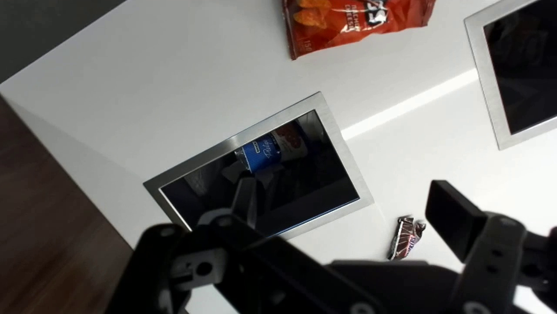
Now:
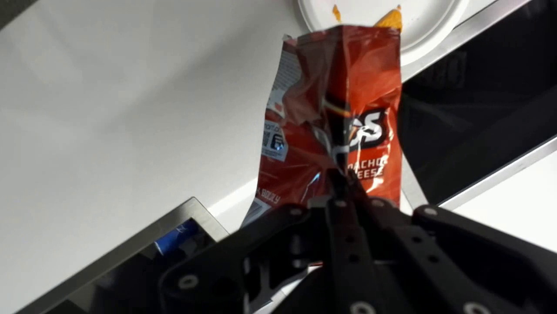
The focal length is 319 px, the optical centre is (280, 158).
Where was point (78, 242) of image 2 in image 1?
[227, 117]
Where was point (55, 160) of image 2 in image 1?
[229, 45]
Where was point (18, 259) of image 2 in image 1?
[181, 124]
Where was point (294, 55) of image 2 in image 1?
out of view
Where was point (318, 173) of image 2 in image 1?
moved
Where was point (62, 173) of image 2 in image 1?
[231, 56]
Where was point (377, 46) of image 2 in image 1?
out of view
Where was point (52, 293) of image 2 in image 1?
[196, 157]
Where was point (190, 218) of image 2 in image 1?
[313, 110]
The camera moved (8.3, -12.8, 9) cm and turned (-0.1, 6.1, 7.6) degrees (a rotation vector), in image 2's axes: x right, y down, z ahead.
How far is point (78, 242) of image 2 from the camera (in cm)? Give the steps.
In image 1: (227, 117)
Lens distortion: small
Without the rotation = (227, 117) rotated by (0.1, -6.1, -7.6) degrees = (186, 125)
Disparity in y = 125 - 242 = -117 px
Pixels from centre = 125 - 158 = -33 px
Depth = (focal length * move down - pixels from centre * move ahead) / disparity = (319 * (-12.8) - (-33) * 9) / (-117) = (-4083.2 - (-297)) / (-117) = -3786.2 / (-117) = 32.4 cm
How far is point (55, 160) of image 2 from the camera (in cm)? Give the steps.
In image 1: (229, 45)
Lens distortion: small
Without the rotation = (229, 45) rotated by (0.1, -6.1, -7.6) degrees = (178, 52)
Disparity in x = 178 - 55 = 123 px
Pixels from centre = 178 - 280 = -102 px
Depth = (focal length * move right - pixels from centre * move ahead) / disparity = (319 * 8.3 - (-102) * 9) / 123 = (2647.7 - (-918)) / 123 = 3565.7 / 123 = 29.0 cm
